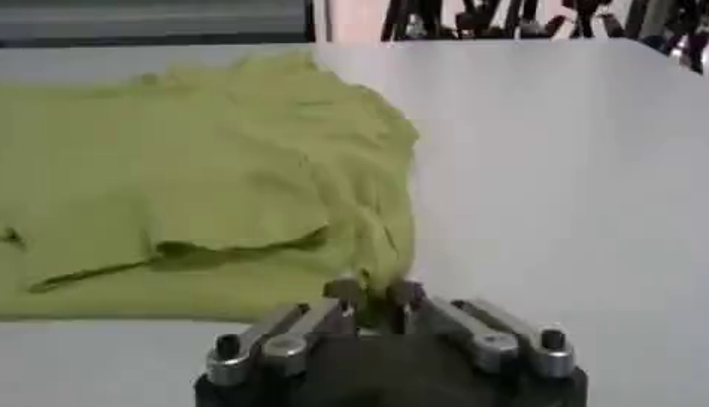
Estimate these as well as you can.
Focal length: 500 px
Estimate how far from the lens the shirt at 147,158 is. Answer: 34.6 cm.
So how far away from us is the surface at 606,273 in this picture? Answer: 23.8 cm.
What's the camera's distance to the surface at 41,109? Answer: 42.5 cm.
For the surface at 369,69 and the surface at 445,111, which is farther from the camera? Answer: The surface at 369,69.
The surface at 657,81 and the surface at 506,240: which is further from the camera? Answer: The surface at 657,81.
how far away is the surface at 281,64 from the camera in this shot Answer: 50.2 cm.
